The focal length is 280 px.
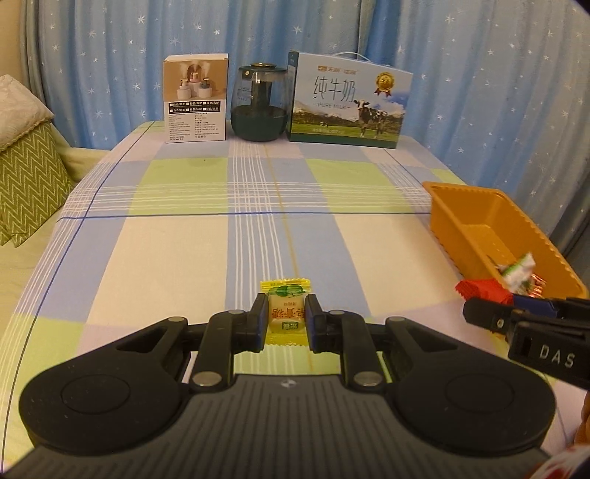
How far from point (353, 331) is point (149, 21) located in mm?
1061

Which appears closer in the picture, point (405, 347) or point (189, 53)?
point (405, 347)

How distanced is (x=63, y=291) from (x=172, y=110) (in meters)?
0.415

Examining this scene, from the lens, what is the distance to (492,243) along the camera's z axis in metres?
0.384

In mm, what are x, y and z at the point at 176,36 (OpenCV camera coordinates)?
(-371, -656, 689)

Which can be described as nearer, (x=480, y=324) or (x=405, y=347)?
(x=405, y=347)

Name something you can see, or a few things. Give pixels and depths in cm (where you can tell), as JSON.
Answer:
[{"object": "milk carton box", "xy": [347, 103], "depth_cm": 54.9}, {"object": "dark glass jar", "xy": [260, 105]}, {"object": "white product box", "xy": [195, 99], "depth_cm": 49.4}, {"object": "small yellow candy", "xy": [286, 313], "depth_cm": 14.0}, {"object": "red snack", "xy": [479, 289], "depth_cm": 15.5}]

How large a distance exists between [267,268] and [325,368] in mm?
129

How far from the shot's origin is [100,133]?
95.5 centimetres

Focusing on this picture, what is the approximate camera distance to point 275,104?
56.5 centimetres

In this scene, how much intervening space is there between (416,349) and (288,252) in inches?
10.22

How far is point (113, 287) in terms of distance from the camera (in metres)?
0.253

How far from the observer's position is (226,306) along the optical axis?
259 mm

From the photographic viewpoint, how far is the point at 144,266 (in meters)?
0.283

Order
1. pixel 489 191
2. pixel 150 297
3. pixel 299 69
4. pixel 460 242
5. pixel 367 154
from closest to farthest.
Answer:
pixel 150 297 → pixel 460 242 → pixel 489 191 → pixel 299 69 → pixel 367 154

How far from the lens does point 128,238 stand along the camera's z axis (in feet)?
1.021

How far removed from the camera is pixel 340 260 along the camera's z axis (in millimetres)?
325

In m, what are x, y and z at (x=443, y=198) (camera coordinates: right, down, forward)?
(0.242, -0.055, 0.381)
